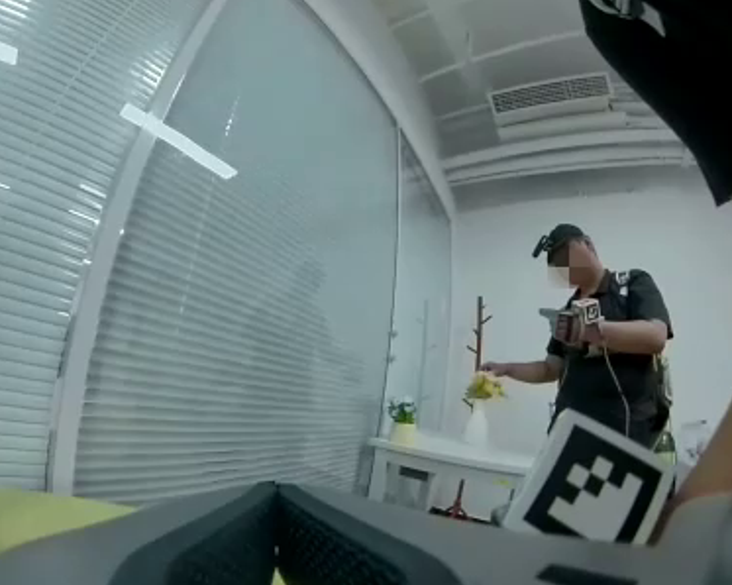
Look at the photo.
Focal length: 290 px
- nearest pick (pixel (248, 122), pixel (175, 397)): pixel (175, 397)
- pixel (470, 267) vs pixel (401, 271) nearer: pixel (401, 271)
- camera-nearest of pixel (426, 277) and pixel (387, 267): pixel (387, 267)
